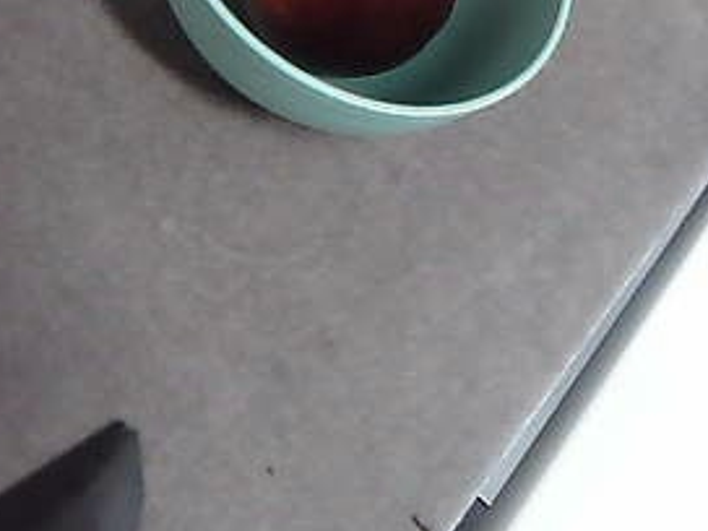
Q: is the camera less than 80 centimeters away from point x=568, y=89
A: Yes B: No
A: A
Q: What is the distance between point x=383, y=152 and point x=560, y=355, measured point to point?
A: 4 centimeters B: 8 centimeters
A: B
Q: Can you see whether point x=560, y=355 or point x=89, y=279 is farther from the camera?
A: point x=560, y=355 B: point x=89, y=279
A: A
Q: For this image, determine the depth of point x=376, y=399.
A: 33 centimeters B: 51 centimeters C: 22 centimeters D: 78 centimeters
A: A
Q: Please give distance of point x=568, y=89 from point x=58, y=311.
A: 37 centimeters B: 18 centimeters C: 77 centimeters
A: B
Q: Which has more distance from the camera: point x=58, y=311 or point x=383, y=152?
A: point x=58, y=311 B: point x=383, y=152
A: B
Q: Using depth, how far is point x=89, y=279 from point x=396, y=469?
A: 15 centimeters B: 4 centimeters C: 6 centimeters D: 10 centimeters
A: D
